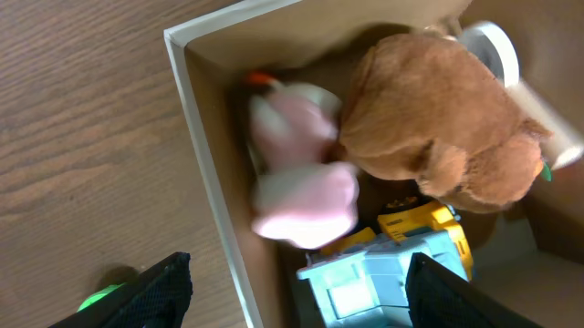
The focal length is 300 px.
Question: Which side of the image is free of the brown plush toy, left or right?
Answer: left

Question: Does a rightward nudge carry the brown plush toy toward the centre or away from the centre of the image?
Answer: away from the centre

